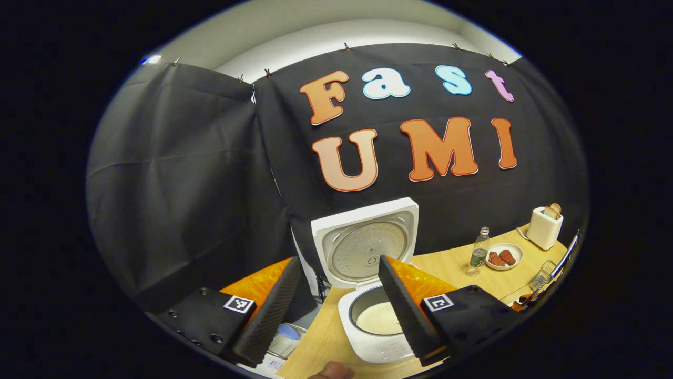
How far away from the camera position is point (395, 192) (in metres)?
0.734

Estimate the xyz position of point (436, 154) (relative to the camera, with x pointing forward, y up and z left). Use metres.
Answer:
(0.617, 0.180, -0.433)

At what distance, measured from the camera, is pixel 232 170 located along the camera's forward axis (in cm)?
66.2

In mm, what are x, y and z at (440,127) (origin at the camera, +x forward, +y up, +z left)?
(580, 318, -460)

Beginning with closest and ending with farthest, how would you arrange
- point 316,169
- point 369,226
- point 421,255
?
point 369,226 < point 421,255 < point 316,169

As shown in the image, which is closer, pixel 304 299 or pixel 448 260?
pixel 448 260

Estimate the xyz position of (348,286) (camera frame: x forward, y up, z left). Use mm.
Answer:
(382, -287, -34)

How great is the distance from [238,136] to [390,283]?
0.930 meters

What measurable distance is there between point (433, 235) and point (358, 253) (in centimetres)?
56.1

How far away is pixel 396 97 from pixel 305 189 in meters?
0.737

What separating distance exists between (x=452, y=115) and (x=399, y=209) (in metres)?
0.623

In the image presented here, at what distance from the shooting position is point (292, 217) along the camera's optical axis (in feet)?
3.320

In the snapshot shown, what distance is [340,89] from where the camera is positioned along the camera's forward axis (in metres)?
0.721

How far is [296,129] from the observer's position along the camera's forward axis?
34.46 inches

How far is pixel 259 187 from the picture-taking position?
829 millimetres

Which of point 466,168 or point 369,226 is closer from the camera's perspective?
point 369,226

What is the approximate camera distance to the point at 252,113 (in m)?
0.868

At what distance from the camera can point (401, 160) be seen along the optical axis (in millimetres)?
689

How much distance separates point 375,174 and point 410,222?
1.441 feet

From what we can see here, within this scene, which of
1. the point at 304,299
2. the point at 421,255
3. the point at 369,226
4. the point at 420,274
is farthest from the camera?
the point at 304,299

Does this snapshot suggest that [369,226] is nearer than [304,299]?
Yes

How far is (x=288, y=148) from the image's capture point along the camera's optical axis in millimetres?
906

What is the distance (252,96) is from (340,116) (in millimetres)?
697
